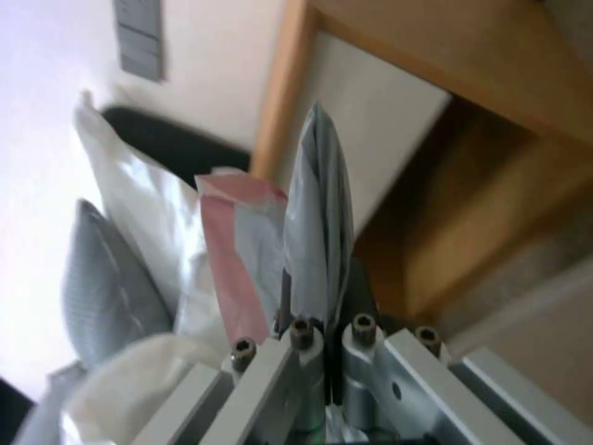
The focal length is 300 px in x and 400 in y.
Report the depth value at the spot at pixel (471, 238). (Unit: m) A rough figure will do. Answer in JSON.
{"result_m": 0.52}
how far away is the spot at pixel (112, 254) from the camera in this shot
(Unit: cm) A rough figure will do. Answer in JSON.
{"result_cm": 65}
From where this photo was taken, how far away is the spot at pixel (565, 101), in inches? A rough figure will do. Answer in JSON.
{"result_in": 15}
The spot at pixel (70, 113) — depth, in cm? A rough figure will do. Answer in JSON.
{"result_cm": 77}
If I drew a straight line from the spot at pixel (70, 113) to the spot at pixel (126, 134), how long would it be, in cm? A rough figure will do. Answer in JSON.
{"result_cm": 17}
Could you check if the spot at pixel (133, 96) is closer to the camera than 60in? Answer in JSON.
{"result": true}
